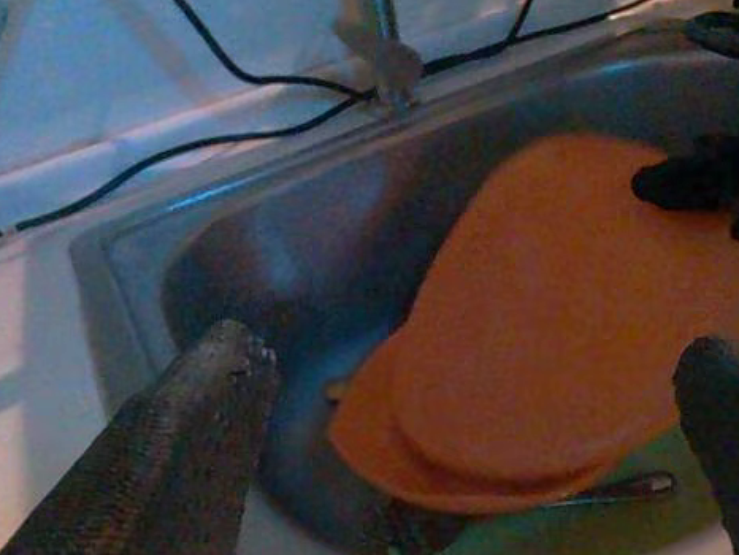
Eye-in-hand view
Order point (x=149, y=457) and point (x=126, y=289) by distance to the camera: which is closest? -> Point (x=149, y=457) is the nearer one.
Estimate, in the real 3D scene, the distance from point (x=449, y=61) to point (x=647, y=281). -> Just about 298 mm.
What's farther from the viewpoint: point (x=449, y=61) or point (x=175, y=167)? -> That's point (x=449, y=61).
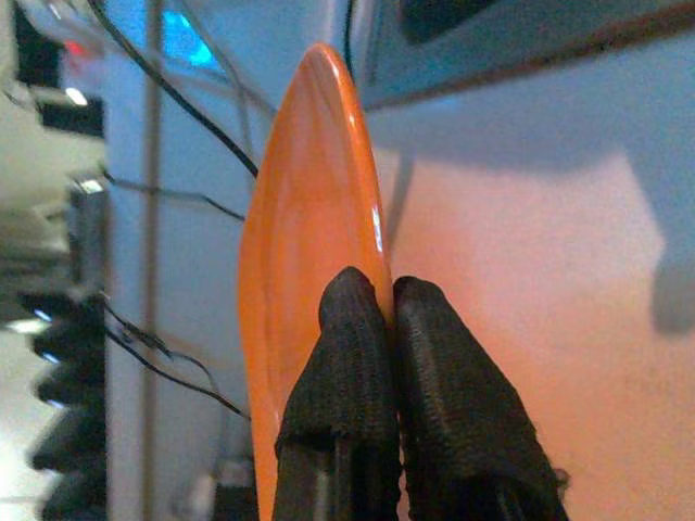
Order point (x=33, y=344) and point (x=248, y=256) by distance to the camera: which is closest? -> Point (x=248, y=256) is the nearer one.
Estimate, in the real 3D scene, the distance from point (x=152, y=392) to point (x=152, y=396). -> Just about 6 mm.
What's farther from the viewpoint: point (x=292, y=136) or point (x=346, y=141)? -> That's point (x=292, y=136).
